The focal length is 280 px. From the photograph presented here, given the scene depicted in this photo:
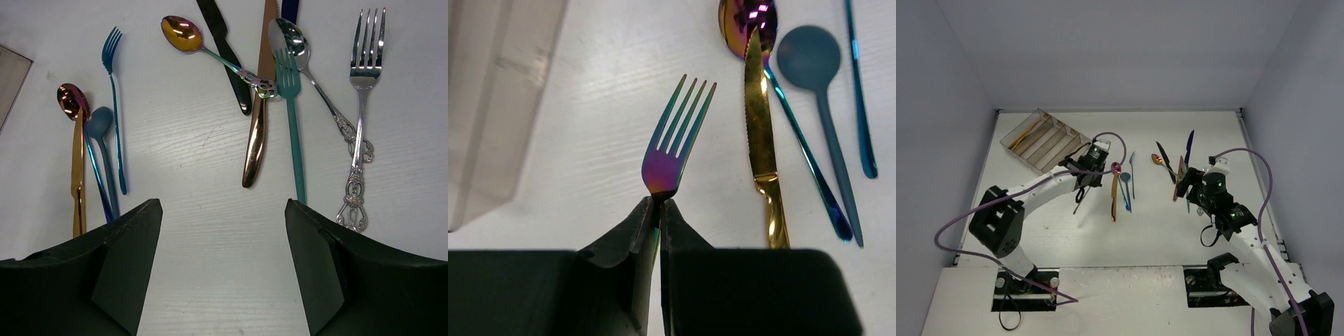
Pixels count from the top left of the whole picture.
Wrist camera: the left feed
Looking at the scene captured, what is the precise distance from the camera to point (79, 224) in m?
0.347

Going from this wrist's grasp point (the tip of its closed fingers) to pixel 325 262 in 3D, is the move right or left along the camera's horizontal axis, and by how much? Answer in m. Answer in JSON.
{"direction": "right", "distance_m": 0.034}

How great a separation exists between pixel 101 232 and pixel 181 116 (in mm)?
233

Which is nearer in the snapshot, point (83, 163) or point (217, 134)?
point (217, 134)

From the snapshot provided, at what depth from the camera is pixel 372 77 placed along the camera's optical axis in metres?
0.249

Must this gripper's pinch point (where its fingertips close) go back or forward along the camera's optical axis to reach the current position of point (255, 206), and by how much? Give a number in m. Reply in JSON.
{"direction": "forward", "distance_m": 0.128}

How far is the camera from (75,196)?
1.161 ft

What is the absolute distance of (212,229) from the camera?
29.0 centimetres

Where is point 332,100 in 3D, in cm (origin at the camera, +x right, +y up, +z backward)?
(10.5, 6.3, -26.2)

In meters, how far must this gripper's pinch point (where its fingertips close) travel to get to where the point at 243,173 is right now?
0.136

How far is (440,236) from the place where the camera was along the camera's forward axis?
0.223 meters

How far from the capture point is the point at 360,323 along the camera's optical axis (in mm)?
69

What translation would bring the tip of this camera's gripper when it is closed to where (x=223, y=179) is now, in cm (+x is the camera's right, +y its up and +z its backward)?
(0.1, 0.8, -14.3)

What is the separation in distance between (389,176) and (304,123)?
0.089 m

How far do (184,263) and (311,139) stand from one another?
0.606ft

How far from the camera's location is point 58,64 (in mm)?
394

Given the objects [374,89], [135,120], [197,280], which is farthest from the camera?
[135,120]

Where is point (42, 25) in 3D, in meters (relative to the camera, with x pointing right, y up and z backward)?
(-0.271, 0.216, -0.413)

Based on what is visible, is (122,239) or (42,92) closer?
(122,239)

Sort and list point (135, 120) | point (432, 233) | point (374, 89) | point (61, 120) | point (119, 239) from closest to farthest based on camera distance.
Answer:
point (119, 239) → point (432, 233) → point (374, 89) → point (135, 120) → point (61, 120)

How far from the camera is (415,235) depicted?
228 mm

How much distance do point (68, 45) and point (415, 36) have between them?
0.422m

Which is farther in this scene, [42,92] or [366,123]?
[42,92]

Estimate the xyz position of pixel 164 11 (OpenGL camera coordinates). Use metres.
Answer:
(-0.070, 0.193, -0.339)

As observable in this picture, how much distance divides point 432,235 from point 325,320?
0.194m

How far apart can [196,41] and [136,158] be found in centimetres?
15.2

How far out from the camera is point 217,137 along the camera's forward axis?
0.980 feet
